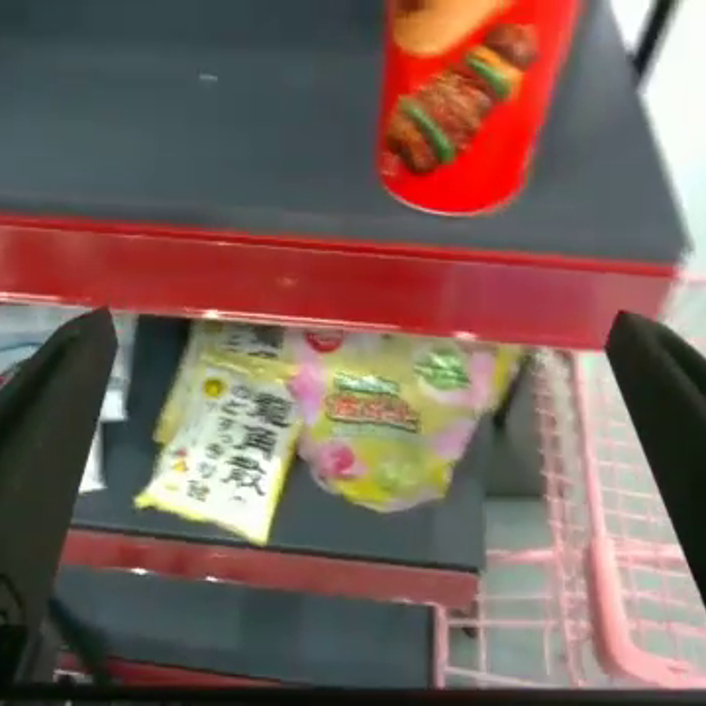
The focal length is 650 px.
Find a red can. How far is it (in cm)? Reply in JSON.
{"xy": [475, 50], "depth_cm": 20.4}
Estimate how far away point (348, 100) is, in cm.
31.1
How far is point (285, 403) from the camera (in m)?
0.661
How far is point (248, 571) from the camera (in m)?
0.624
